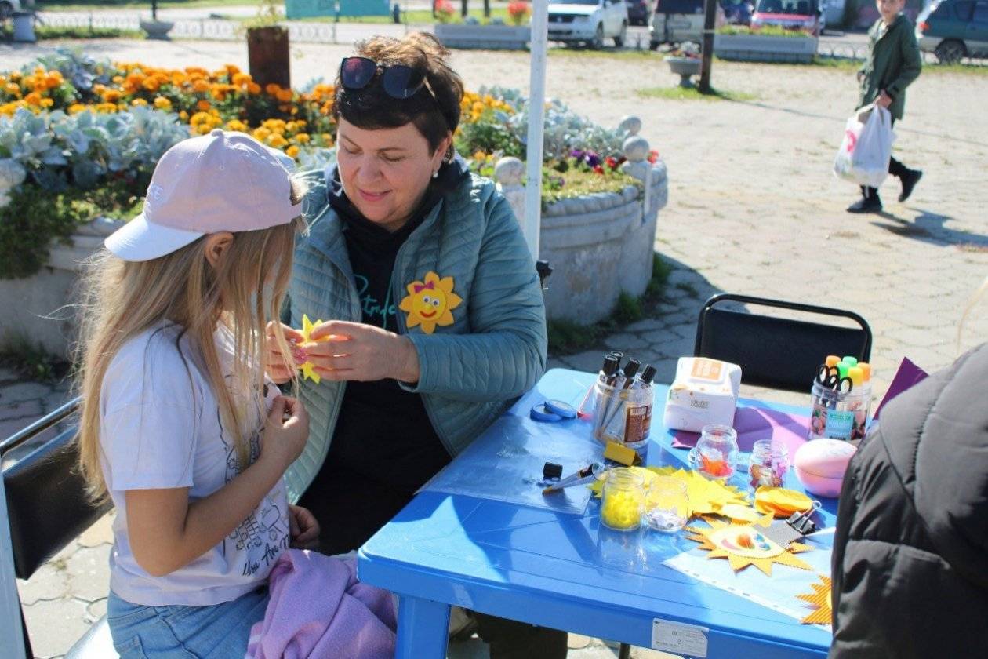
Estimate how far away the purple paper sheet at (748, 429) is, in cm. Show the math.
Endpoints: (674, 432), (807, 437)
Physical size ≈ 31.0 cm
Size in the image = sqrt((807 - 674)^2 + (437 - 432)^2) = 133 px
Focal length ≈ 1000 px
Depth = focal length * physical size / size in the image = 1000 * 31.0 / 133 = 233.1 cm
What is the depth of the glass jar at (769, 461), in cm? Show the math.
Endpoints: (769, 439), (769, 487)
Physical size ≈ 9.7 cm
Size in the image = 487 - 439 = 48 px
Depth = focal length * physical size / size in the image = 1000 * 9.7 / 48 = 202.1 cm
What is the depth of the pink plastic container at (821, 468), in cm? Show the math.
Endpoints: (794, 454), (854, 454)
Physical size ≈ 11.9 cm
Size in the image = 854 - 794 = 60 px
Depth = focal length * physical size / size in the image = 1000 * 11.9 / 60 = 198.3 cm
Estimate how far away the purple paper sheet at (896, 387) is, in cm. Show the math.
Endpoints: (873, 418), (926, 372)
Physical size ≈ 14.9 cm
Size in the image = sqrt((926 - 873)^2 + (418 - 372)^2) = 70 px
Depth = focal length * physical size / size in the image = 1000 * 14.9 / 70 = 212.9 cm
